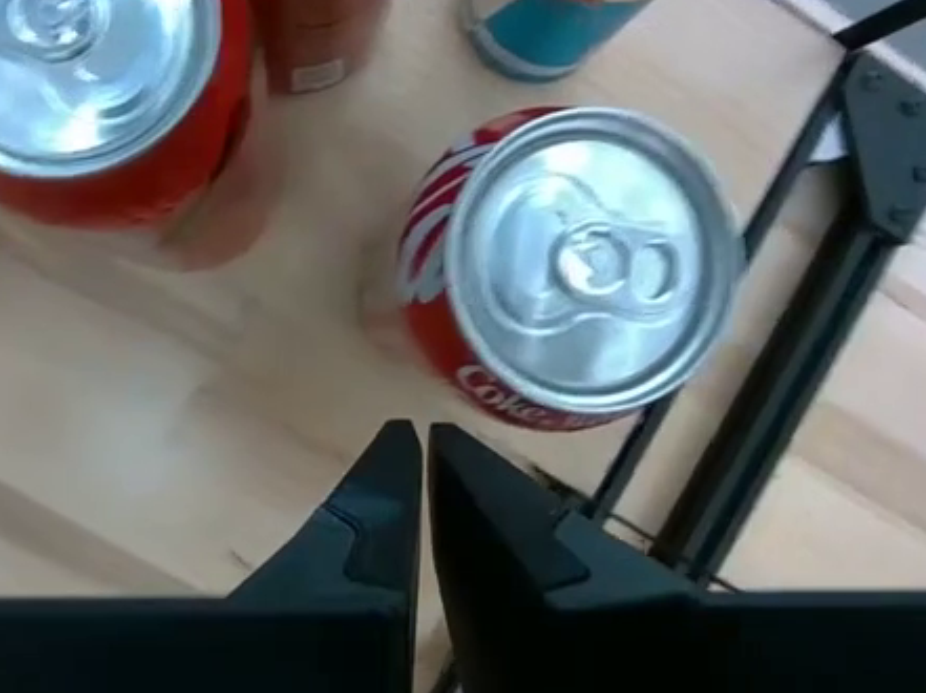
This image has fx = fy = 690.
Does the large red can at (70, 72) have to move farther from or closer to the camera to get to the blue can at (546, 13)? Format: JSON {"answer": "farther"}
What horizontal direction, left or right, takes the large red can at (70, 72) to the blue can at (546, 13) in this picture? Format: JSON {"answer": "right"}
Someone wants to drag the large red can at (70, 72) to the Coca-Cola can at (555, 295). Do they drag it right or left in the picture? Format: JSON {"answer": "right"}
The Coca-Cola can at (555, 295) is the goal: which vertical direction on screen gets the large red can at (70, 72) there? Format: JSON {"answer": "down"}
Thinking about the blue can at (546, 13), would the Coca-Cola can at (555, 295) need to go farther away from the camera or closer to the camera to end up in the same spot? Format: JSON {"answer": "farther"}
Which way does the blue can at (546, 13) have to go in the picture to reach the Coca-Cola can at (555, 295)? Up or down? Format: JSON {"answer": "down"}
